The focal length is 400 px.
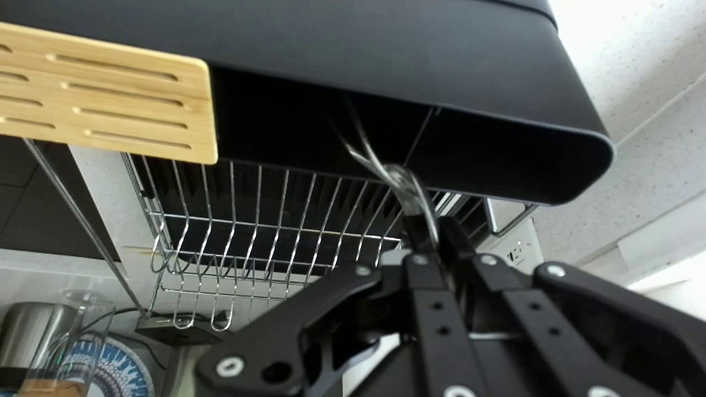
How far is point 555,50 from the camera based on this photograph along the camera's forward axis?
0.23 metres

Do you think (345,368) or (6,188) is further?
(6,188)

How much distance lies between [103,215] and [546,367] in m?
0.69

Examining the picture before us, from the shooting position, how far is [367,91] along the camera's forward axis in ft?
0.54

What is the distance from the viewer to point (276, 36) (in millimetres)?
169

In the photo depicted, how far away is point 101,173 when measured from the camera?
52.9 centimetres

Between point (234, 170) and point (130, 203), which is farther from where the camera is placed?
point (130, 203)

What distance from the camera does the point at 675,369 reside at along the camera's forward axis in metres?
0.09

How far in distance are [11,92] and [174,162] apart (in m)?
0.20

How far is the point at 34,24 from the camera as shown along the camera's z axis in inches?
5.68

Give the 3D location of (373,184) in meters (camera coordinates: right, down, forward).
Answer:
(0.017, -0.015, 0.399)

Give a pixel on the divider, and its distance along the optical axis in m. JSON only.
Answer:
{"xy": [422, 134], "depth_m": 0.204}

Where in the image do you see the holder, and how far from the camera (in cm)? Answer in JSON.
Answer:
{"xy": [342, 50], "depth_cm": 17.4}

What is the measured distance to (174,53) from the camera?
0.15m

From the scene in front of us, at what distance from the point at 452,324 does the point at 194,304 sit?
0.95 metres

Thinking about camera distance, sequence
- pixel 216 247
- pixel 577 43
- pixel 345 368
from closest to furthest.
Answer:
1. pixel 345 368
2. pixel 577 43
3. pixel 216 247

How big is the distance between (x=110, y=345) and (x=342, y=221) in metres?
1.05

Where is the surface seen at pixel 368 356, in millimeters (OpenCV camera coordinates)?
(4, 48, 123)

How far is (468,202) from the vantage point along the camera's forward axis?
1.320ft
